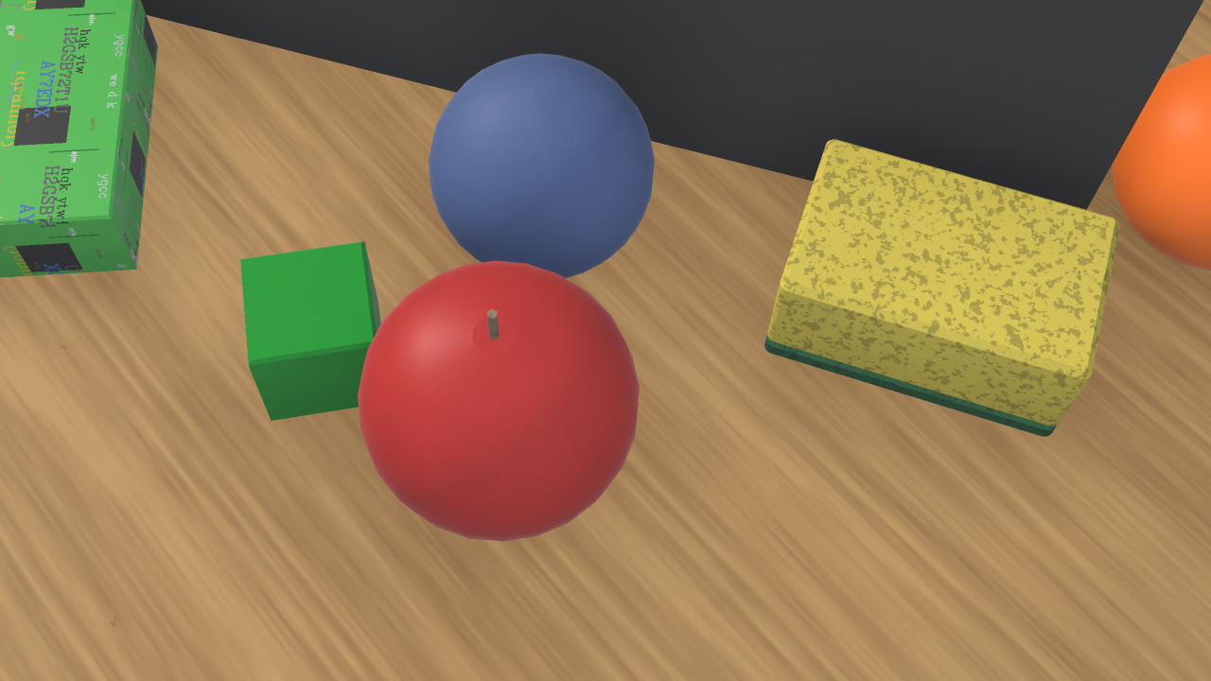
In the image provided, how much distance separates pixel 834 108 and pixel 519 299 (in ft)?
0.430

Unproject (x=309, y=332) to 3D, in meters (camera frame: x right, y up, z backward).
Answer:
(-0.081, 0.002, -0.377)

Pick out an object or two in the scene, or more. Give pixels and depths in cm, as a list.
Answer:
- cube (309,327): 37.7 cm

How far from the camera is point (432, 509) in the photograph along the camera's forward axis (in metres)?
0.347

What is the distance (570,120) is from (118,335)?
154 mm

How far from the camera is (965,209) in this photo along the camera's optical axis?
399mm

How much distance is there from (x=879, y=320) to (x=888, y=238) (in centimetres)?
2.6

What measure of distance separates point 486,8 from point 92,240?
5.44 inches

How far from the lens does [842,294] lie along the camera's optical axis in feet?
1.259

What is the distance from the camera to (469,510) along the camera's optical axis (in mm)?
343

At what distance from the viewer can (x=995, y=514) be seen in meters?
0.393

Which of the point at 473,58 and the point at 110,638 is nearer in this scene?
the point at 110,638

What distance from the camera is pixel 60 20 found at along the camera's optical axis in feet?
1.442

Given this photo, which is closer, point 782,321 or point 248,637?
point 248,637

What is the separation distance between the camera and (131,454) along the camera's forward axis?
39.5 centimetres

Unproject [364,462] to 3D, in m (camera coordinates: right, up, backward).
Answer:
(-0.069, -0.035, -0.396)

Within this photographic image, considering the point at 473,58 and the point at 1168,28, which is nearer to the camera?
the point at 1168,28

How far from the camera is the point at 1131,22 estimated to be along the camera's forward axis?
35.9cm
